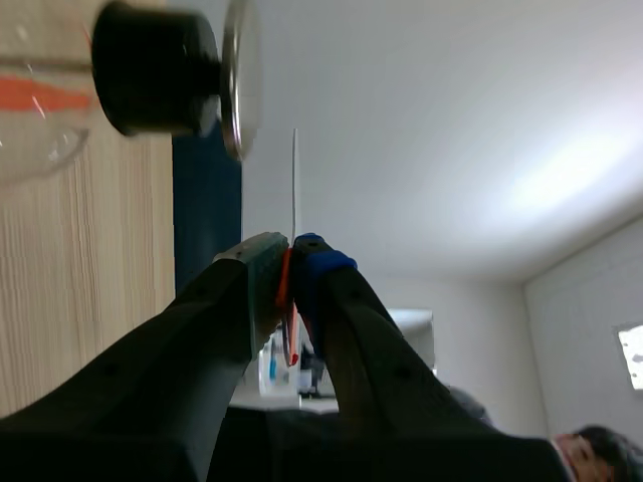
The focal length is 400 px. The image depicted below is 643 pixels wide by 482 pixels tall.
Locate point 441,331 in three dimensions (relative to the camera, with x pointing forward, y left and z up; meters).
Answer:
(2.762, -0.801, -0.656)

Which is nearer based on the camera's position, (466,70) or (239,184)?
(239,184)

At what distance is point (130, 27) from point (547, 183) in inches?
73.66

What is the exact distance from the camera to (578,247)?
7.480 ft

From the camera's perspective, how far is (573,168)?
61.85 inches

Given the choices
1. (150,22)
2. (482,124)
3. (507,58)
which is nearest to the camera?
(150,22)

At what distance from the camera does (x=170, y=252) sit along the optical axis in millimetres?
503

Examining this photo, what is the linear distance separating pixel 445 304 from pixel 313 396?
1.122 metres

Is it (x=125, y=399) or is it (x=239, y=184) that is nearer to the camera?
(x=125, y=399)

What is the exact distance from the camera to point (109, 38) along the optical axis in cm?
10.1

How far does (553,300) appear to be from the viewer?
255.5 cm

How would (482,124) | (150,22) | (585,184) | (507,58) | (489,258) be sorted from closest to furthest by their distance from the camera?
(150,22) < (507,58) < (482,124) < (585,184) < (489,258)

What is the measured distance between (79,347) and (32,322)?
0.206ft

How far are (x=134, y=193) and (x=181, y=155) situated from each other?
0.514 ft

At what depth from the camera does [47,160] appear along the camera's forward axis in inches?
10.08

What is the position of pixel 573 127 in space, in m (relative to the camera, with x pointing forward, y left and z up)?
(1.354, -0.855, 0.389)

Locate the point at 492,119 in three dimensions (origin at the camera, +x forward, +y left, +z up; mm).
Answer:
(1333, -563, 405)

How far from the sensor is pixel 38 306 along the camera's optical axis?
0.253 metres

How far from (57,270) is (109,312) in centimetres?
8.9

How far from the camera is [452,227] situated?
6.890ft

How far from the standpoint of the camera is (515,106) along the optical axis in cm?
127.1

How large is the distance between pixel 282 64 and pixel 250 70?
3.576 feet
